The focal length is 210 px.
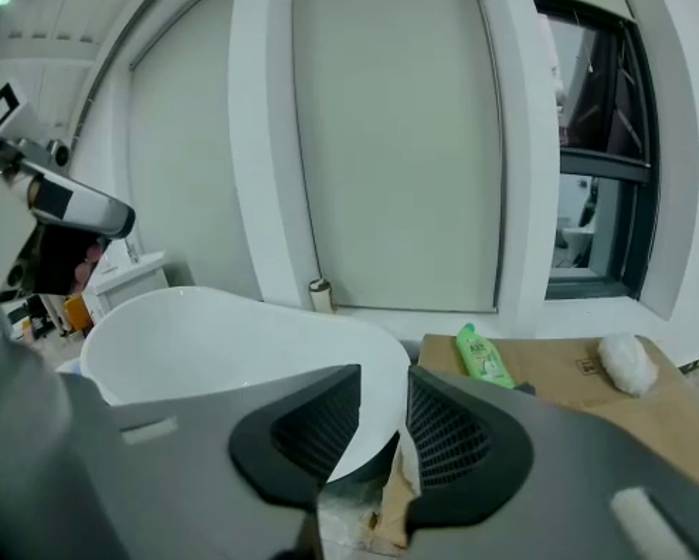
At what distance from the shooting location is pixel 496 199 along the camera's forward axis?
1.985 ft

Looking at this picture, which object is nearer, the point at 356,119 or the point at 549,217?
the point at 549,217

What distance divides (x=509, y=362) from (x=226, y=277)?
1.39 meters

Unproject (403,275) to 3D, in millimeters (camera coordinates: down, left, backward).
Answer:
(-17, -219, -853)

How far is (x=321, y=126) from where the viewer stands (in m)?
0.73

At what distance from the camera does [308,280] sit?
949 mm

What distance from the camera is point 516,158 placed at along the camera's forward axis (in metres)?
0.46

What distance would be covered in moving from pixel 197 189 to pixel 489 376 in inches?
60.21

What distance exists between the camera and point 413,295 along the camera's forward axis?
0.87 meters

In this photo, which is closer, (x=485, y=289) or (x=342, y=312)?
(x=485, y=289)

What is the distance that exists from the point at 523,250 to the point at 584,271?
819 mm

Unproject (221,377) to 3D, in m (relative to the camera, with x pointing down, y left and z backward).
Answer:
(0.490, 0.653, -0.988)

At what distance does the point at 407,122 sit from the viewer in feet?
2.03

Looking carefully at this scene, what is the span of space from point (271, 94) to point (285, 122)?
124mm

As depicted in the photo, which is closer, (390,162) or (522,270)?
(522,270)

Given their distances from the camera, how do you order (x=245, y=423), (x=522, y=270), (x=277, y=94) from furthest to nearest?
(x=277, y=94) → (x=522, y=270) → (x=245, y=423)

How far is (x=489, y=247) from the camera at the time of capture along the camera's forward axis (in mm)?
681

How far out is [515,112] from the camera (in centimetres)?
40.2

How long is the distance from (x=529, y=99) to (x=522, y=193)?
0.27 meters

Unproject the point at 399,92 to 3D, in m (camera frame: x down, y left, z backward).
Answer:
(-0.660, -0.150, -0.584)

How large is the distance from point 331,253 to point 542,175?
2.667 ft

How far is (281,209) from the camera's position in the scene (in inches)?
30.92

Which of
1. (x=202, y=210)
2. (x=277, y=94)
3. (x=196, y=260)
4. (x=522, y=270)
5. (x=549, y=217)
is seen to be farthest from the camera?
(x=196, y=260)
